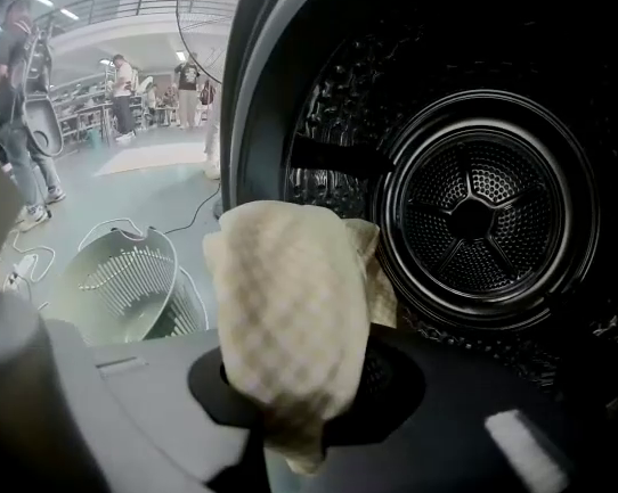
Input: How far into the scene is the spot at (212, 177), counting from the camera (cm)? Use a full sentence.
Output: The spot at (212, 177) is at a depth of 120.7 cm.
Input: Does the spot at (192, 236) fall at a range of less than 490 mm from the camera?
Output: no
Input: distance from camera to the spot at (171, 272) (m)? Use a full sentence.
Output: The distance from the camera to the spot at (171, 272) is 0.381 m.
